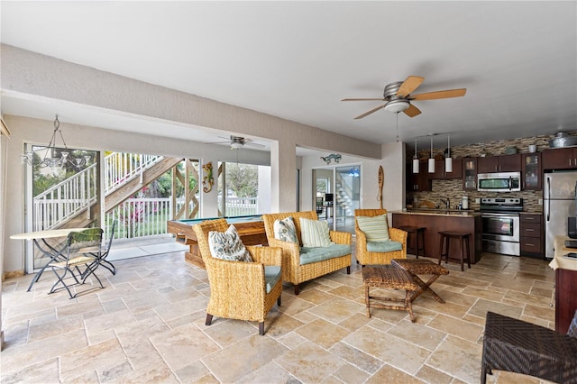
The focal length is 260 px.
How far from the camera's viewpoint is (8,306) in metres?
2.93

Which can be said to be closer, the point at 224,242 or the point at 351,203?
the point at 224,242

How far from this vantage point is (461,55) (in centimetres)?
240

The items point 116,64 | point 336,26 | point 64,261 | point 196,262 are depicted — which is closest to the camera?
point 336,26

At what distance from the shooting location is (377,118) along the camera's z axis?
4445 mm

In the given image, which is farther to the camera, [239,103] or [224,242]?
[239,103]

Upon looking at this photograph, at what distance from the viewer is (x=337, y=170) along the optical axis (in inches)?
315

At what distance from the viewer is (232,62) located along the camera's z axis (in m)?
2.57

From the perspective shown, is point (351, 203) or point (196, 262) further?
point (351, 203)

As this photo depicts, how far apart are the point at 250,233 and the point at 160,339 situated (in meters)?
1.95

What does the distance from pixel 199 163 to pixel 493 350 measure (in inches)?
240

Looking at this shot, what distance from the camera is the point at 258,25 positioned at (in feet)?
6.50

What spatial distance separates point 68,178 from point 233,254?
13.9ft

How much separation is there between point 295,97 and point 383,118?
1779mm

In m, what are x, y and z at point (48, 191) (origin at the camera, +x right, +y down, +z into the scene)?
(-4.18, -0.01, 4.60)

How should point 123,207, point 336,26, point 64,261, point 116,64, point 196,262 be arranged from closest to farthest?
point 336,26 → point 116,64 → point 64,261 → point 196,262 → point 123,207

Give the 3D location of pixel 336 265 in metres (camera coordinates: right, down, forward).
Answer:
(0.70, 1.06, 3.81)

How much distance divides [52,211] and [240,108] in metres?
3.90

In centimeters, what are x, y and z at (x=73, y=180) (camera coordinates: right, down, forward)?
(-402, -21, 494)

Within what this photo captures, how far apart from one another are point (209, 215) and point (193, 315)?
3.85 metres

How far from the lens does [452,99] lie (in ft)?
11.6

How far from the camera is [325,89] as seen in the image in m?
3.23

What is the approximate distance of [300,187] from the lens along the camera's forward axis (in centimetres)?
898
